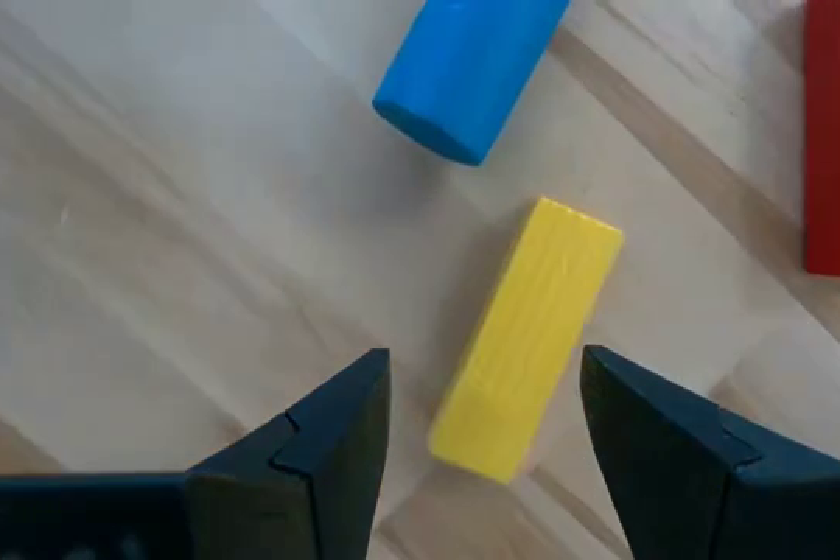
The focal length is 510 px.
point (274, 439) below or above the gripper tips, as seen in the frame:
below
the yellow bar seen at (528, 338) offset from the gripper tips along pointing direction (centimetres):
1.8
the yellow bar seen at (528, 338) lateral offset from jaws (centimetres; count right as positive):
+1.1
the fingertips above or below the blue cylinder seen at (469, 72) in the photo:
below
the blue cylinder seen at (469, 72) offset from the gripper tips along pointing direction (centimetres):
2.8
